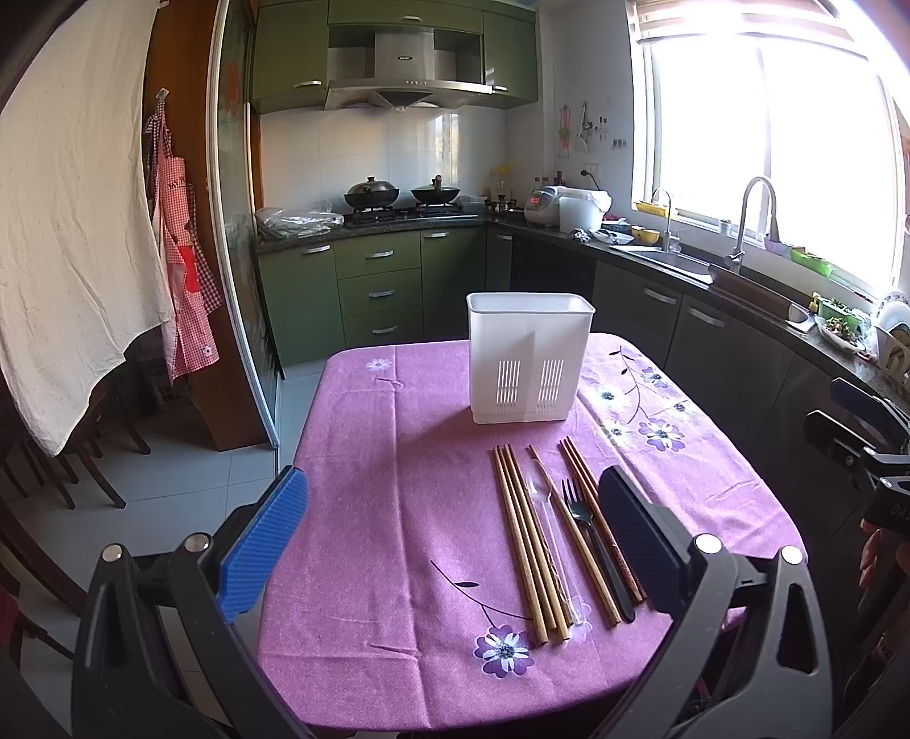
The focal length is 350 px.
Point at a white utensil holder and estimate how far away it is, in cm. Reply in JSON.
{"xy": [530, 357], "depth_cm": 40.0}
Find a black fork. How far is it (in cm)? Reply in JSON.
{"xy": [592, 538], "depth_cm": 29.6}
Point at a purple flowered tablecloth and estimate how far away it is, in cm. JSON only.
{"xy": [398, 512], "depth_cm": 33.5}
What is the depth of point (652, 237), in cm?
130.4
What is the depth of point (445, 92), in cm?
156.4
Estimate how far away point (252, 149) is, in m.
1.495
